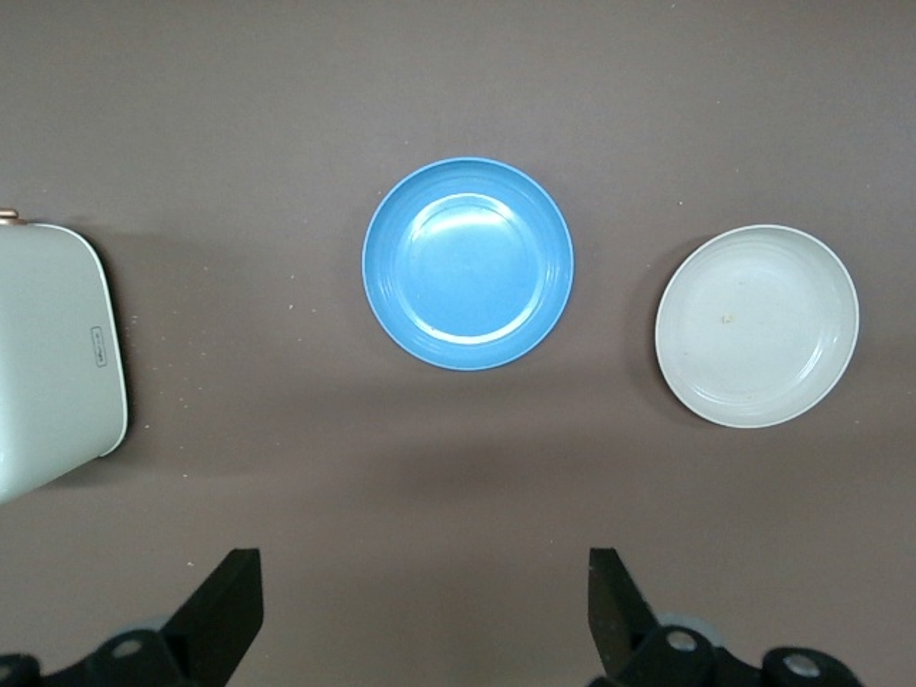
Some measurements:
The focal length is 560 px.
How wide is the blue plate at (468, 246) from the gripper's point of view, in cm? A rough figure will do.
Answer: About 20 centimeters, judging by the image.
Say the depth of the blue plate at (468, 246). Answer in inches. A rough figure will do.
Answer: Estimated at 21 inches.
